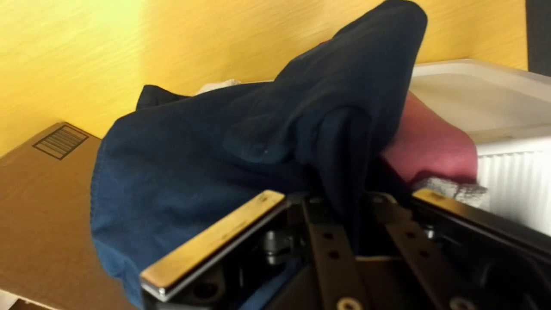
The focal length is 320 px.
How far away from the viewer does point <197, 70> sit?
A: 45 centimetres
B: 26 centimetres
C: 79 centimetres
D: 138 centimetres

A

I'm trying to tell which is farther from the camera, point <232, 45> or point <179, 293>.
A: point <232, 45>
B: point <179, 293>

A

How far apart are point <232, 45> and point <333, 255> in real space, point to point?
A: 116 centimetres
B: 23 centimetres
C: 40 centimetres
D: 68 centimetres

C

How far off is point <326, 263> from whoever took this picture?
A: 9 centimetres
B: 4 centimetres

A

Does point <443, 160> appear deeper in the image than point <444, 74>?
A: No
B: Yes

A

